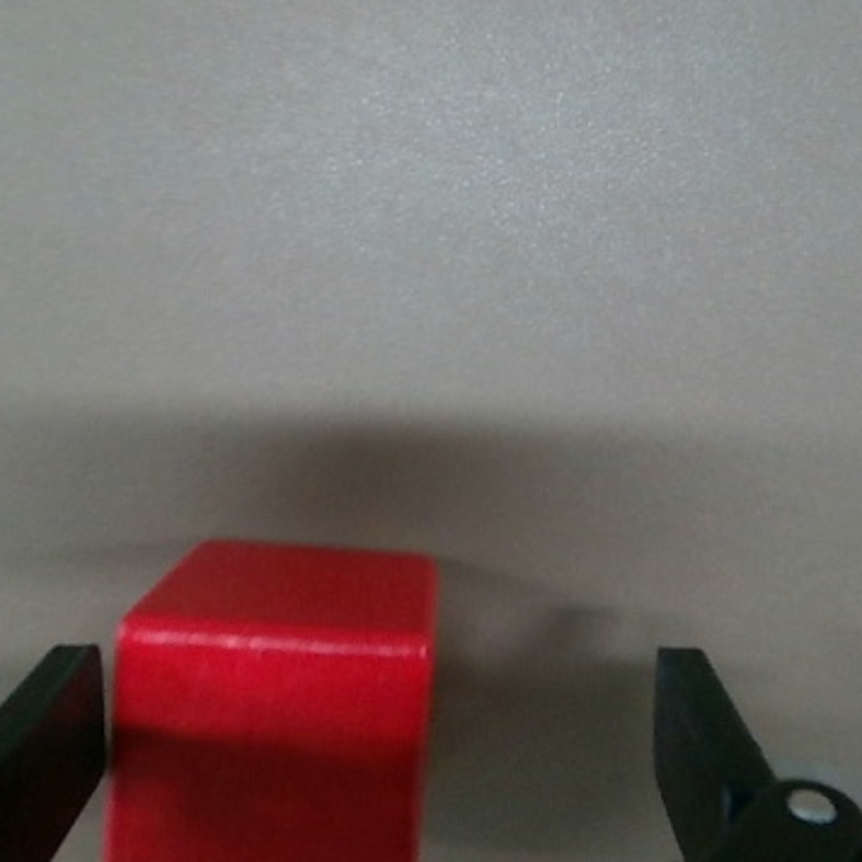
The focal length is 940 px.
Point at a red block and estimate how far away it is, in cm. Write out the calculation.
Pixel: (274, 667)
Edge pixels: (116, 710), (425, 728)
Apparent size = √((425 - 116)² + (728 - 710)²) = 310 px
Actual size ≈ 4.8 cm
Depth = focal length × actual size / apparent size = 940 × 4.8 / 310 = 14.6 cm
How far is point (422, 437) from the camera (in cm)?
18.8
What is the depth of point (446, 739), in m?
0.189
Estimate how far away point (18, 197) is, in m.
0.186
